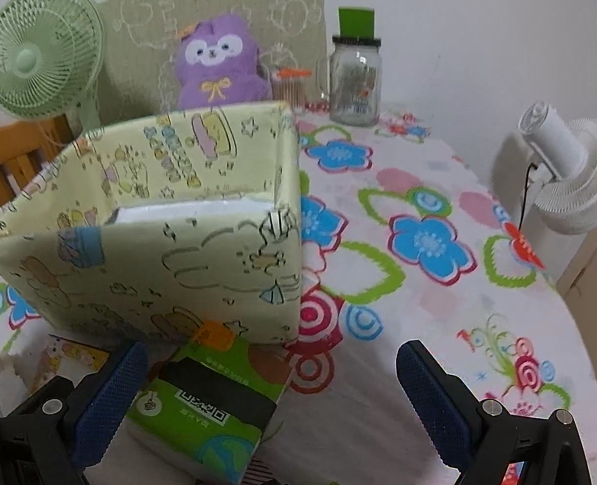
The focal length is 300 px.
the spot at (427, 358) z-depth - 92 millimeters
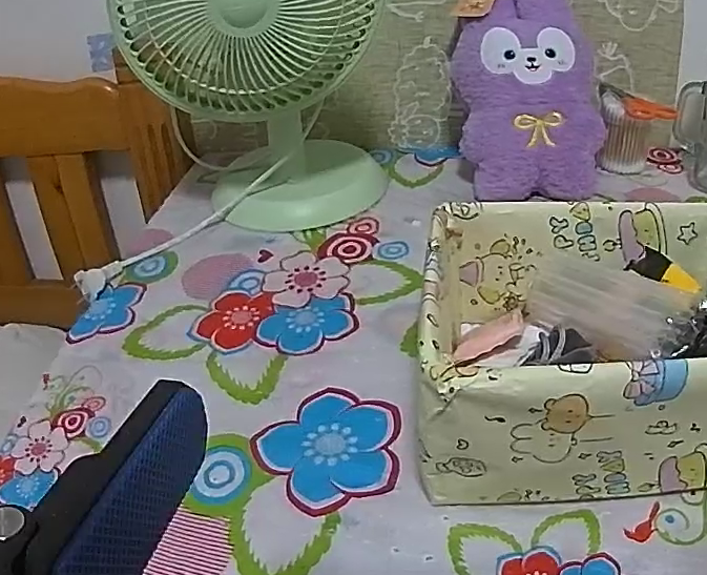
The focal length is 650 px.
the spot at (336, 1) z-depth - 445 millimeters
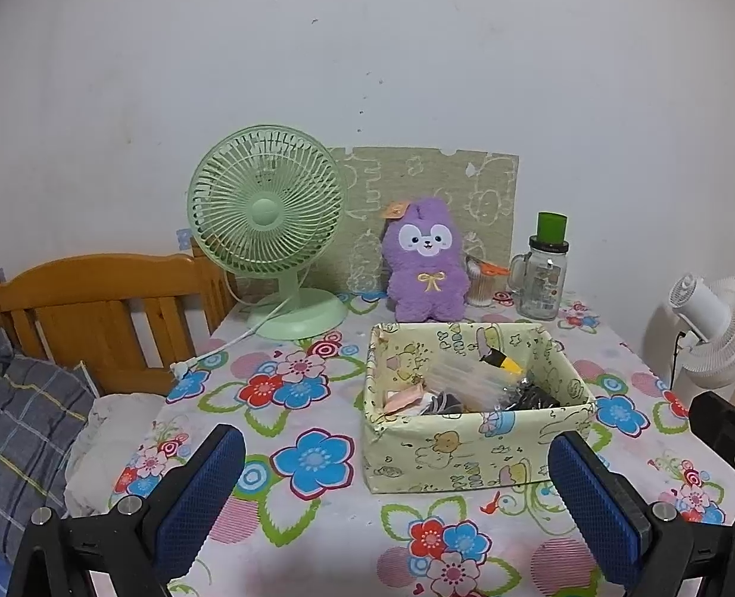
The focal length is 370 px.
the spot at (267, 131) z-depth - 423 millimeters
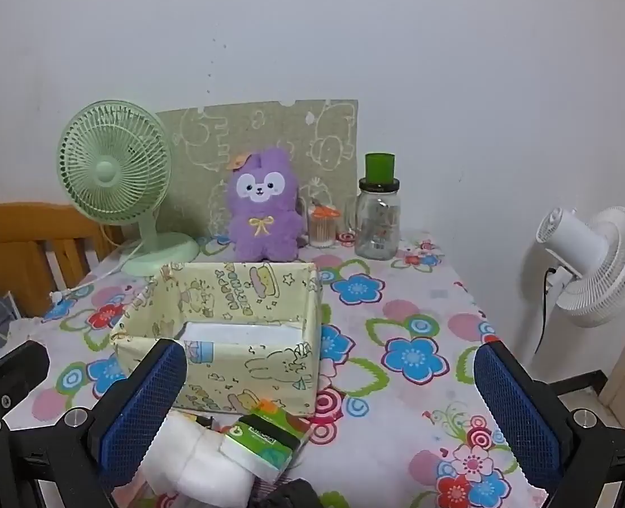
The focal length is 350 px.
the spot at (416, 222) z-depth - 748 millimeters
